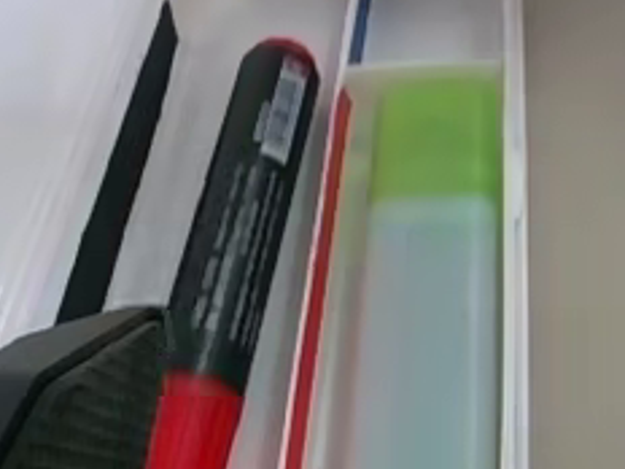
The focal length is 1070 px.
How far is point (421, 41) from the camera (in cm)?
25.5
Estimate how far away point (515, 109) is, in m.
0.228
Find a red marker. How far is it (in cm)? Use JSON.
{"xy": [222, 287], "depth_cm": 19.3}
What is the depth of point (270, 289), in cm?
21.0
